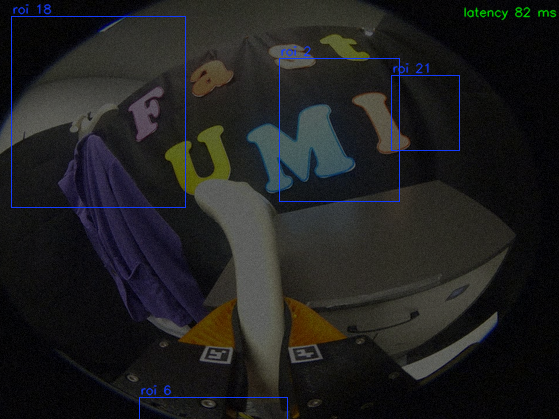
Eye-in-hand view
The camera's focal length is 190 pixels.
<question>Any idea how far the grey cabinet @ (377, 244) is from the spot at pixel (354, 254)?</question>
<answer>Roughly 4.3 centimetres.</answer>
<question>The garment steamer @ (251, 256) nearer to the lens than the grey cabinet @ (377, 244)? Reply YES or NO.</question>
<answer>YES</answer>
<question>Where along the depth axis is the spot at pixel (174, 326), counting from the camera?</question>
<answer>It's about 35.8 centimetres away.</answer>
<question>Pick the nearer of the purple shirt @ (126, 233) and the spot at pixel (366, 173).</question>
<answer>The purple shirt @ (126, 233) is the nearer one.</answer>
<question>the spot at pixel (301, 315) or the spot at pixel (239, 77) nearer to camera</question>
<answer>The spot at pixel (301, 315) is the nearer one.</answer>
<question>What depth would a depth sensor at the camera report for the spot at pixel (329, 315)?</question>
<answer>That's 19.5 centimetres.</answer>
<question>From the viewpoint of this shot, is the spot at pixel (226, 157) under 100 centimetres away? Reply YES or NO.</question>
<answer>YES</answer>
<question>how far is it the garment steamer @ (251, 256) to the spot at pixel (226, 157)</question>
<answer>Best guess: 70.9 centimetres.</answer>
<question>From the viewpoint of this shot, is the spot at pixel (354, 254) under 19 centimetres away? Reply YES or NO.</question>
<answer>NO</answer>
